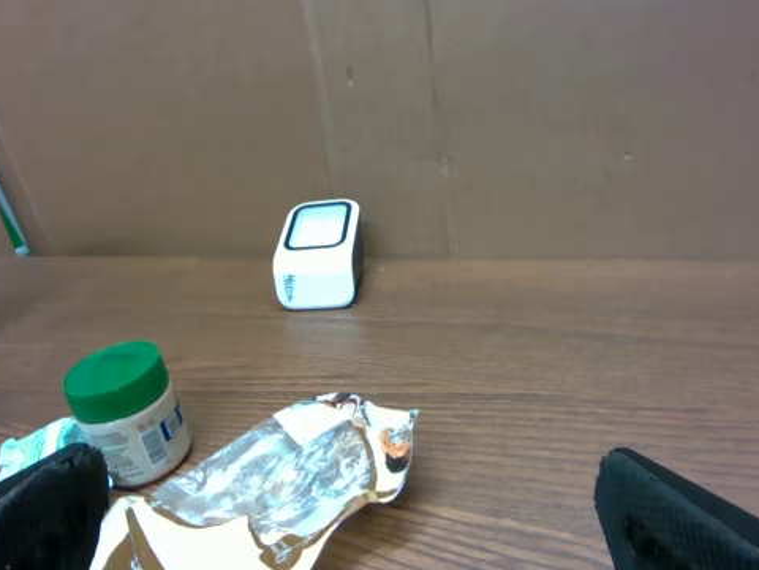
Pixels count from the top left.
Input: left or right to line up w/ the green-lidded jar?
Output: left
Input: Along the gripper's forward direction, how far do the fingertips have left to the green-lidded jar (meters)? A rough figure will do.
Output: 0.20
